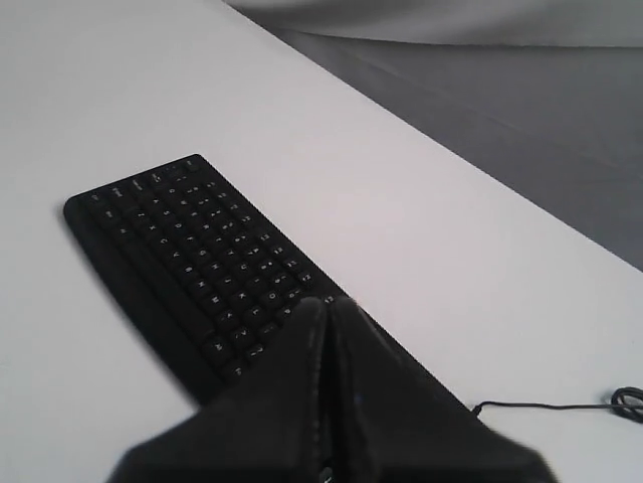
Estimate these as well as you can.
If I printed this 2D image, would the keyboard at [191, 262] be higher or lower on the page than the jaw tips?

higher

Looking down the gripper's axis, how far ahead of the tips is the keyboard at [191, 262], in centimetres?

27.7

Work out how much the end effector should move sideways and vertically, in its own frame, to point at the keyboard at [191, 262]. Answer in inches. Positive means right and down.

-4.2, 4.0

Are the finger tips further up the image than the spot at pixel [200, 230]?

no

